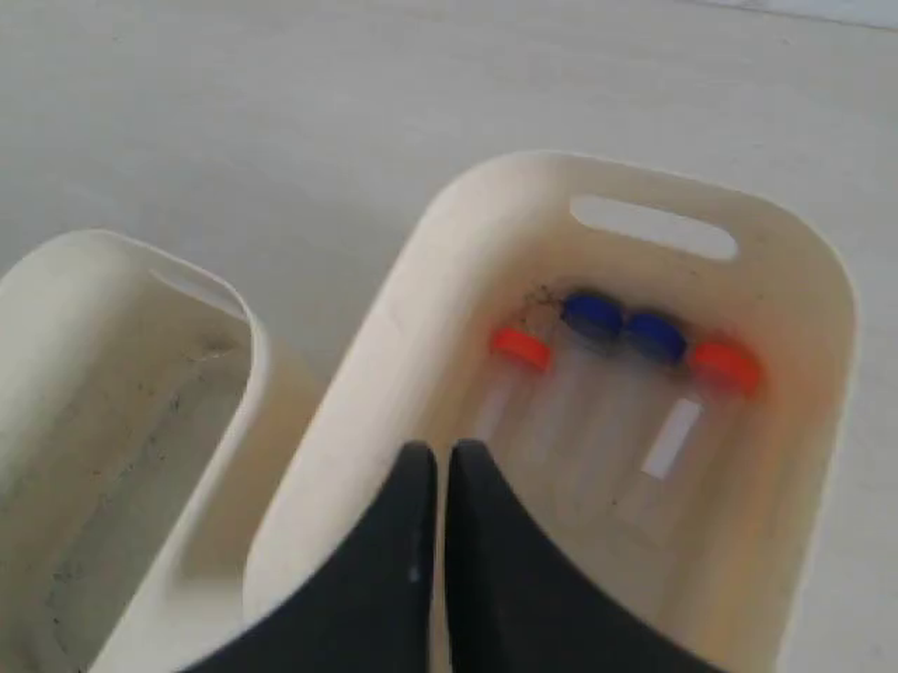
Pushing the orange-red cap at (x=512, y=342) in a straight line until it touches the blue cap at (x=650, y=332): which way does the orange-red cap at (x=512, y=342) travel in the camera's view, right or left? Right
Does the blue cap at (x=650, y=332) appear somewhere other than right of the photo's centre? No
In a sideways sweep starting at the far left edge of the camera view, does the gripper line up with the orange-red cap at (x=512, y=342) after or before its current spot? After
